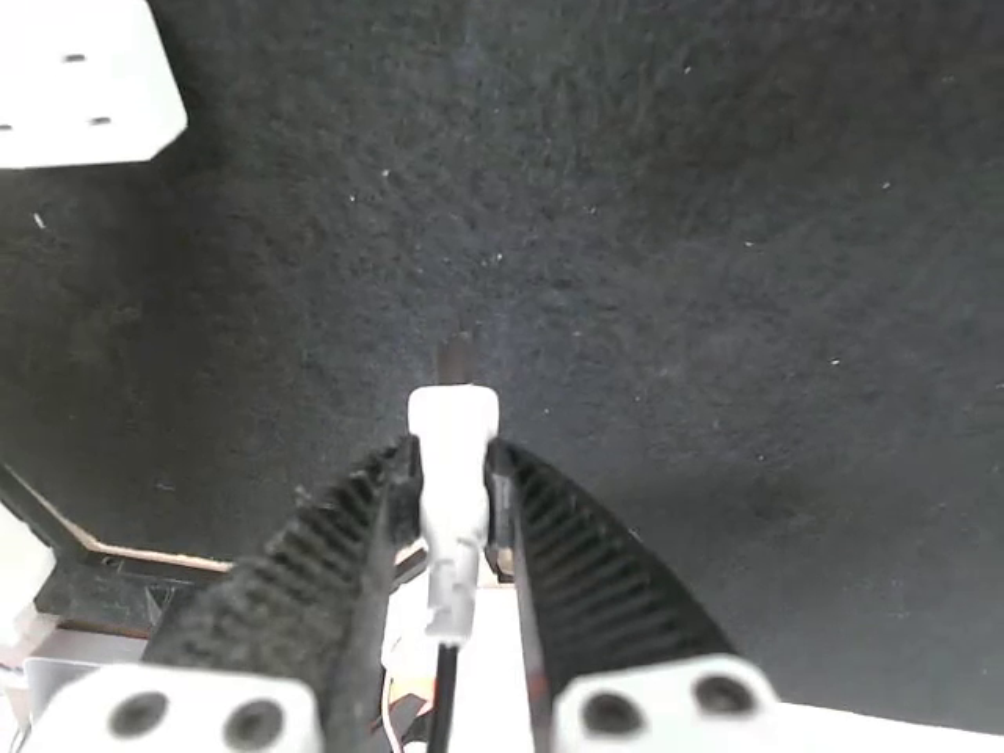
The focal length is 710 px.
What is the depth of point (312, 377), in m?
0.203
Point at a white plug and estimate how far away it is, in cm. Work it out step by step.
Pixel: (451, 419)
Edge pixels: (453, 386), (453, 643)
Span in the image = 643 - 386 = 257 px
Physical span ≈ 4.4 cm
Depth = focal length · physical span / span in the image = 710 · 4.4 / 257 = 12.2 cm
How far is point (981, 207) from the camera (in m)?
0.163
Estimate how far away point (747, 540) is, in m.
0.235
